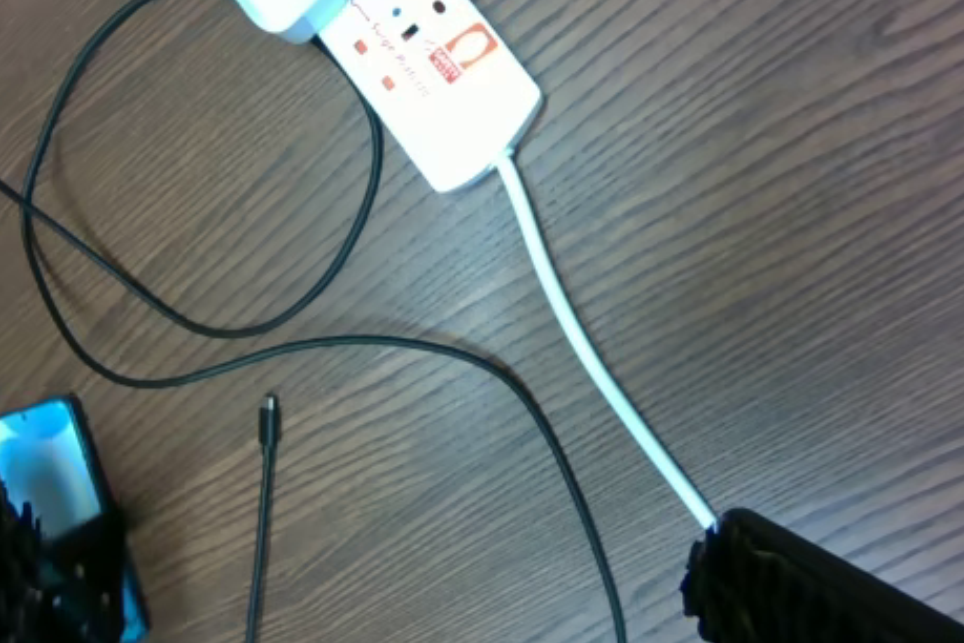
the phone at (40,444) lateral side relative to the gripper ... Left
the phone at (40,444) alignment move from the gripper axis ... Left by 21.3 cm, then down by 19.0 cm
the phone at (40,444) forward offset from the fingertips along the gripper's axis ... 27.0 cm
